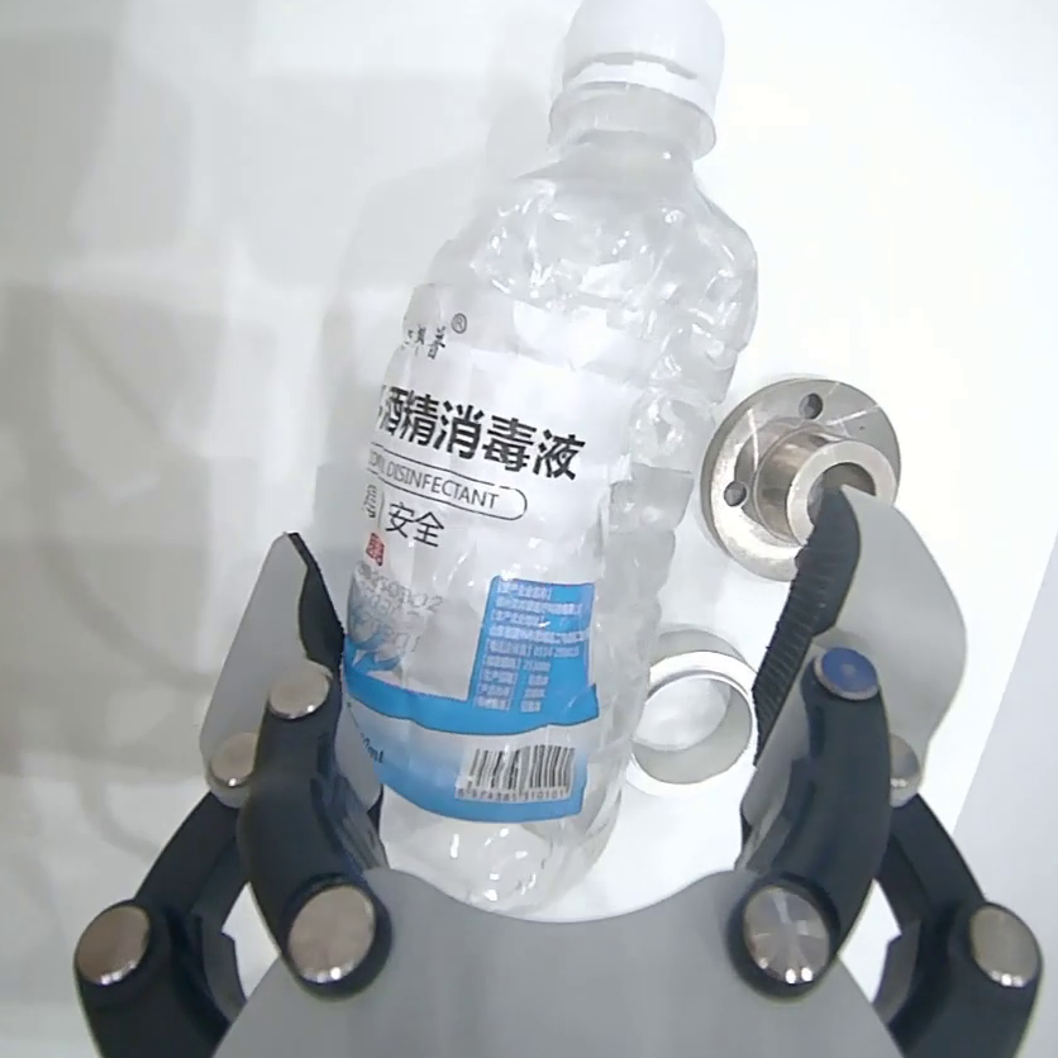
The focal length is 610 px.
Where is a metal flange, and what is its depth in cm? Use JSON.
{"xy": [796, 472], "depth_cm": 15.6}
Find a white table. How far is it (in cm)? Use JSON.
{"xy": [114, 325], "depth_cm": 13.6}
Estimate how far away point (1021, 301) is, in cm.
17.2
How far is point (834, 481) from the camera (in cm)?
16.1
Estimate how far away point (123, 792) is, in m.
0.166
